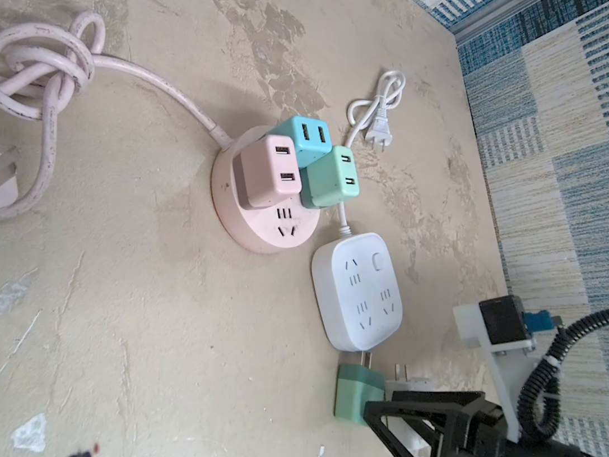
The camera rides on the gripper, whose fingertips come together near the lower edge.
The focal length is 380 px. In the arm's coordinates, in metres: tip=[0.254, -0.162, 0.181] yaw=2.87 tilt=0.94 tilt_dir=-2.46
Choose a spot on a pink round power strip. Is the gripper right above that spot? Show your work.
Pink round power strip: pixel (266, 230)
Where the gripper would land: (83, 370)
Offset right in the image ≈ 0.118 m
Offset up in the image ≈ 0.092 m
Image right, in the arm's axes = (cos(yaw), sin(yaw)) = (cos(2.87), sin(2.87)) = (-0.963, 0.268)
Image up, in the arm's axes = (-sin(yaw), cos(yaw)) = (-0.268, -0.963)
Move = offset right × image right + offset up × image up = 0.118 × (-0.963, 0.268) + 0.092 × (-0.268, -0.963) = (-0.138, -0.057) m
Target = tip + move = (0.254, -0.162) + (-0.138, -0.057) = (0.116, -0.219) m
Length of the move = √((-0.138)² + (-0.057)²) = 0.149 m
Lined up (within 0.02 m)? 0.149 ≥ 0.02, so no
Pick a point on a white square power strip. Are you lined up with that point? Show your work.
White square power strip: pixel (356, 286)
Where the gripper would land: (83, 370)
Offset right in the image ≈ 0.224 m
Offset up in the image ≈ 0.055 m
Image right, in the arm's axes = (cos(yaw), sin(yaw)) = (cos(2.87), sin(2.87)) = (-0.963, 0.268)
Image up, in the arm's axes = (-sin(yaw), cos(yaw)) = (-0.268, -0.963)
Move = offset right × image right + offset up × image up = 0.224 × (-0.963, 0.268) + 0.055 × (-0.268, -0.963) = (-0.230, 0.007) m
Target = tip + move = (0.254, -0.162) + (-0.230, 0.007) = (0.024, -0.155) m
Length of the move = √((-0.230)² + 0.007²) = 0.230 m
Lined up (within 0.02 m)? 0.230 ≥ 0.02, so no
